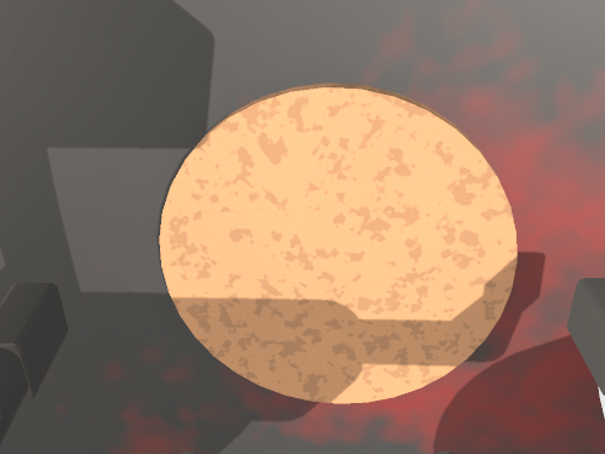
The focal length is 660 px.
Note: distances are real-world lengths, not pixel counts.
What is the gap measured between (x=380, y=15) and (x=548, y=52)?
0.04 metres

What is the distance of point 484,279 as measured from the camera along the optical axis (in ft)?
0.52

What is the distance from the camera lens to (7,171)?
0.535ft

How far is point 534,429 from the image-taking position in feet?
0.60

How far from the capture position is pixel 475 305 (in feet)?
0.53

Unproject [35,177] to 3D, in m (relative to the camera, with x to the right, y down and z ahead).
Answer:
(-0.066, -0.012, 0.163)

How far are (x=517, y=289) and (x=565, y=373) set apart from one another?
1.16 inches

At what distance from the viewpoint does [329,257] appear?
0.526 feet

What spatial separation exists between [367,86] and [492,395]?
0.09 m

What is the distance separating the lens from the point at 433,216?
0.15m

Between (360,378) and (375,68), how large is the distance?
0.265ft

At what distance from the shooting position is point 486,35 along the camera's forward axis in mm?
139

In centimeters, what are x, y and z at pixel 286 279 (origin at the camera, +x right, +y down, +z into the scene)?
(-0.4, 1.3, 16.4)

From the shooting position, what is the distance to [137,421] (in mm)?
195
